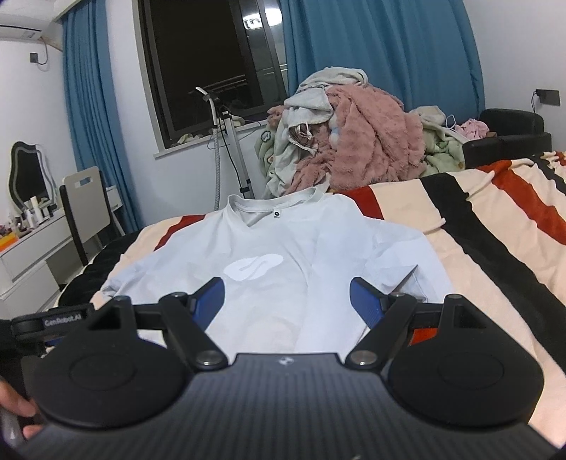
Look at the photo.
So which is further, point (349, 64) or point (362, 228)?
Of point (349, 64) and point (362, 228), the one sitting further away is point (349, 64).
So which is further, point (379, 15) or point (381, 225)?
Of point (379, 15) and point (381, 225), the one sitting further away is point (379, 15).
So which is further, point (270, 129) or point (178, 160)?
Of point (270, 129) and point (178, 160), the one sitting further away is point (178, 160).
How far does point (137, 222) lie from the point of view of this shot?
From where the picture was taken, point (137, 222) is about 1.75 m away.
